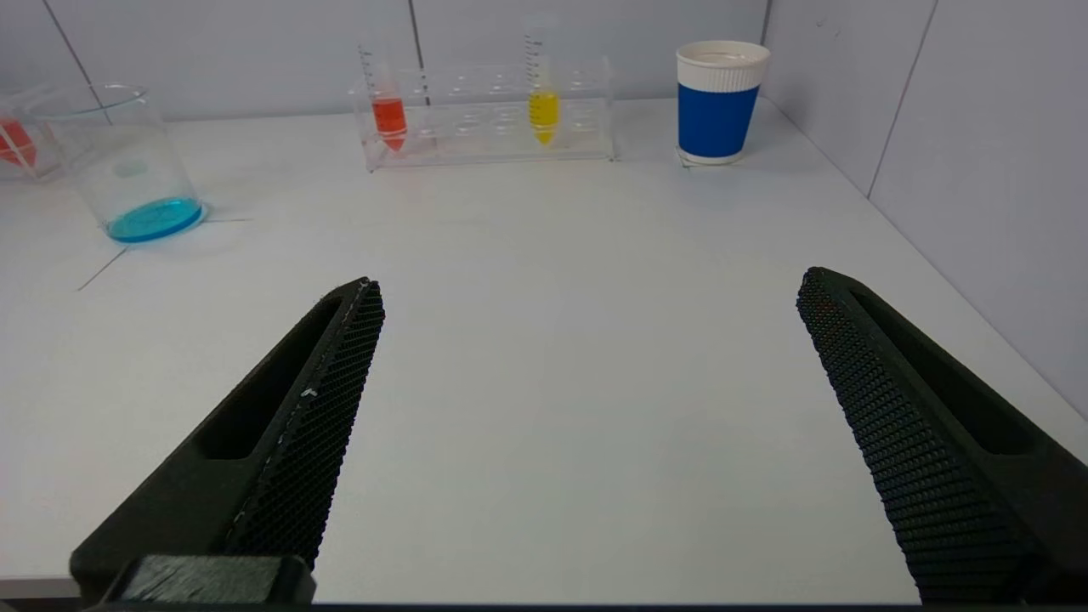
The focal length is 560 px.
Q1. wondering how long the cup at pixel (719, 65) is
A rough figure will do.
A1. roughly 0.11 m

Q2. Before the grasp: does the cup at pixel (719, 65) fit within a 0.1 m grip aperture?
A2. yes

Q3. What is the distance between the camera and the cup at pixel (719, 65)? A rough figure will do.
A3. roughly 0.44 m

